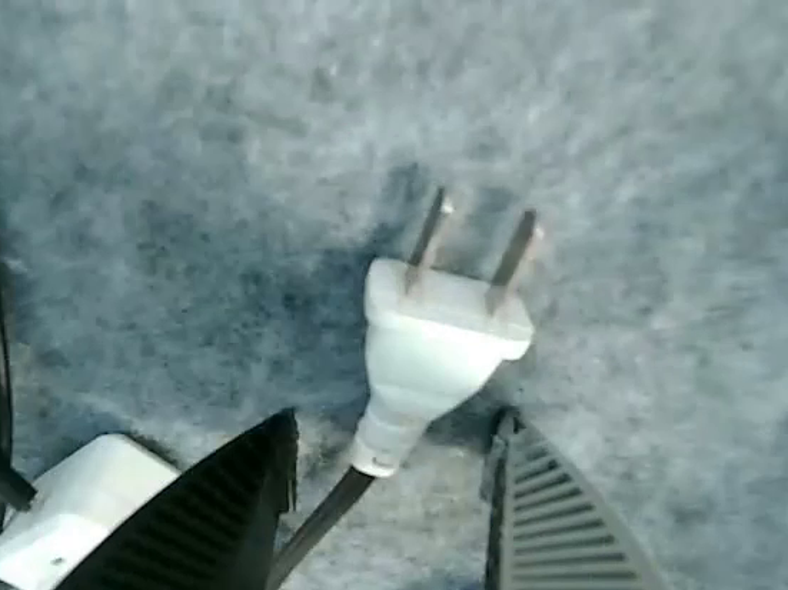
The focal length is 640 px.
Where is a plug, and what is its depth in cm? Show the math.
Pixel: (442, 329)
Edges: (368, 328), (529, 345)
Size in the image = sqrt((529 - 368)^2 + (345 - 328)^2) = 162 px
Physical size: about 2.6 cm
Depth = focal length * physical size / size in the image = 640 * 2.6 / 162 = 10.3 cm
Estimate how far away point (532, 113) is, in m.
0.098
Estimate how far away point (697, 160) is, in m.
0.102
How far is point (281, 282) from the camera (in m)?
0.118
